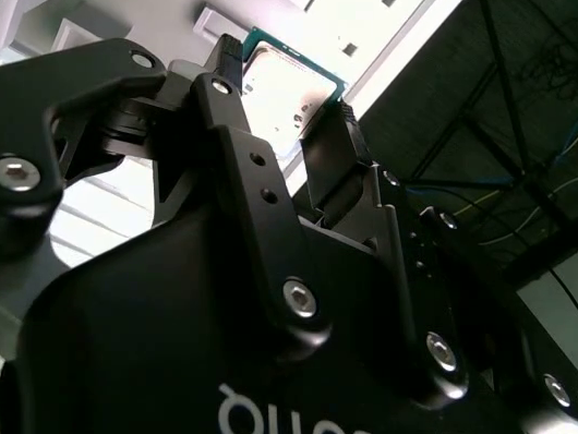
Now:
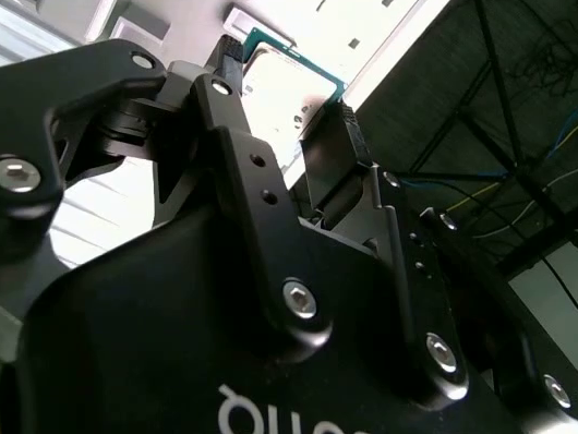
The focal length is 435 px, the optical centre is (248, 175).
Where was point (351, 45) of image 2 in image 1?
[347, 51]
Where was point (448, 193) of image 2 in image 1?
[451, 200]
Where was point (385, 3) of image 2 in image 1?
[386, 2]
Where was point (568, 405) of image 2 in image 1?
on the gripper
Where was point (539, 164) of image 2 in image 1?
[545, 169]
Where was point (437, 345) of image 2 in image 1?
on the gripper
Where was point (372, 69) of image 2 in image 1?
[371, 79]
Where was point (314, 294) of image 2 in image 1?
on the gripper
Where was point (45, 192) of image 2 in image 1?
on the gripper
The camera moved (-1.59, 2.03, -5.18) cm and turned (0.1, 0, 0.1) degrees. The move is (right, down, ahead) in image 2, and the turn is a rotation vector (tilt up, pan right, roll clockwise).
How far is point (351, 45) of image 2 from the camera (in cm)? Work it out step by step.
Match in image 1: (347, 51)
Lens distortion: small
Without the rotation = (347, 51) rotated by (-0.1, 0, -0.1) degrees = (347, 52)
Parallax in y = 52 - 45 = 7 px, too small to triangulate
Estimated depth ≈ 35.2 cm
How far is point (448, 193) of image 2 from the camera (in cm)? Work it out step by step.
Match in image 1: (451, 200)
Lens distortion: small
Without the rotation = (451, 200) rotated by (-0.1, 0, -0.1) degrees = (451, 200)
Parallax in y = 200 - 193 = 7 px, too small to triangulate
Estimated depth ≈ 143.7 cm
